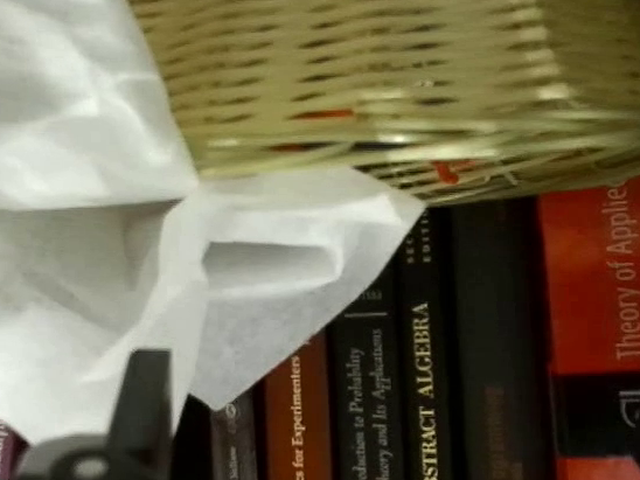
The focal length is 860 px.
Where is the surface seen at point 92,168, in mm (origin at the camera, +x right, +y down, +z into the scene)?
(-45, -14, 167)

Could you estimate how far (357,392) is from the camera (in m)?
0.366

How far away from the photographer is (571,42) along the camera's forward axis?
0.613 ft

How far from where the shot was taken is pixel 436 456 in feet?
1.137

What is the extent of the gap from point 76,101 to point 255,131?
0.037 m

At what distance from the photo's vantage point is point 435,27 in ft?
0.609

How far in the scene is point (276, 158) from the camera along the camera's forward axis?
177 mm

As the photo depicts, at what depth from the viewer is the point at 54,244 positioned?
0.598 feet

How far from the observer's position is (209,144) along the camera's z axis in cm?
18.1

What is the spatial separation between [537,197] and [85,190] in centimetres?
19.4

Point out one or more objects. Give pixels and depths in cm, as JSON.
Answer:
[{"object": "wicker basket", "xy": [345, 25], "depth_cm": 18.8}]

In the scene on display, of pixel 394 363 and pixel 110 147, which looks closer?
pixel 110 147

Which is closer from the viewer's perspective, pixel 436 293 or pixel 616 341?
pixel 616 341

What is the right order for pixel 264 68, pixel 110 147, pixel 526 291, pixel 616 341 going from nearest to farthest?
pixel 110 147 → pixel 264 68 → pixel 616 341 → pixel 526 291

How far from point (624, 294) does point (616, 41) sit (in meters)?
0.134

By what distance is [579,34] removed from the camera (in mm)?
189

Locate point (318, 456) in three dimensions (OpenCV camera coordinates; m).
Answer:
(-0.001, 0.096, 0.375)

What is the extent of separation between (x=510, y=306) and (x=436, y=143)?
179 mm
